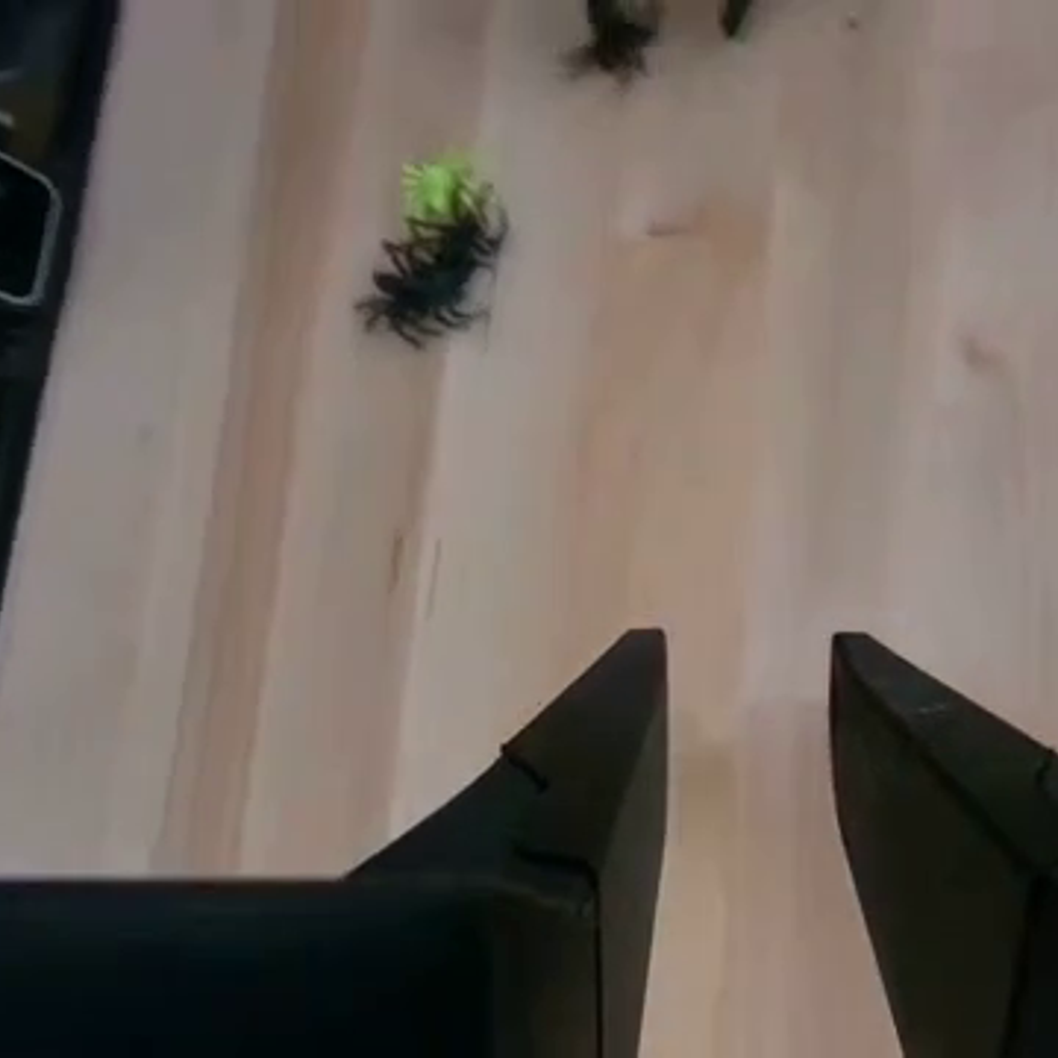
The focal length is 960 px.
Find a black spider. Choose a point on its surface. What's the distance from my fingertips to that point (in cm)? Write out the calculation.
Where the fingertips would meet: pixel (768, 692), depth ≈ 10.9 cm
Black spider: pixel (442, 254), depth ≈ 27.4 cm
Forward = object depth − fingertip depth = 27.4 − 10.9 = 16.5 cm
Right of the fingertips ≈ -7.7 cm
Down from the fingertips ≈ -9.7 cm
Straight-line distance = √(forward² + right² + down²) = √(16.5² + (-7.7)² + (-9.7)²) = 20.6 cm
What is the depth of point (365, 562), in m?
0.263
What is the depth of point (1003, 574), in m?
0.223
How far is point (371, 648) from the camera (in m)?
0.258
